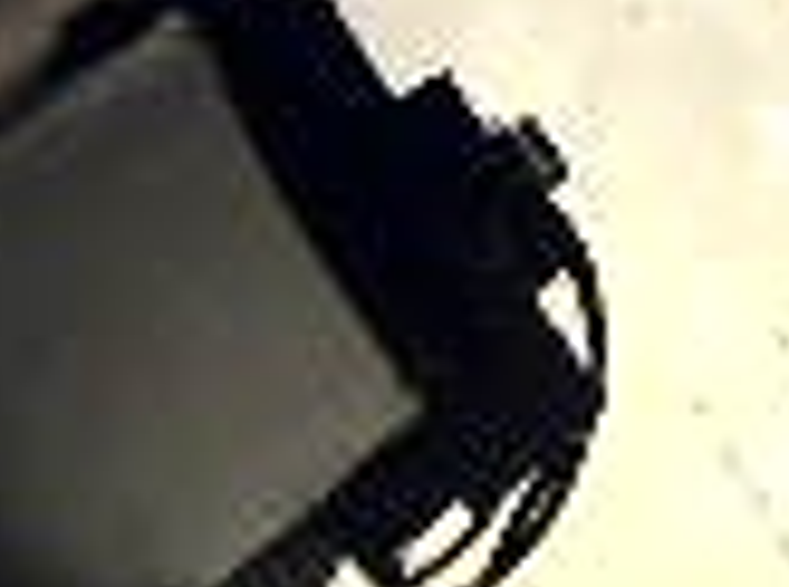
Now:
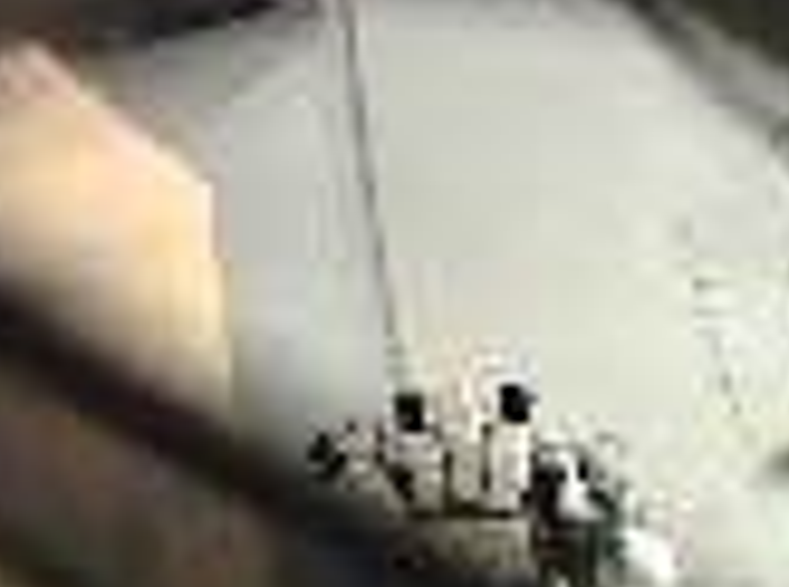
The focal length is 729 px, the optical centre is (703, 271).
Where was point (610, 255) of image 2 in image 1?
[625, 450]
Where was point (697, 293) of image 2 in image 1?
[727, 459]
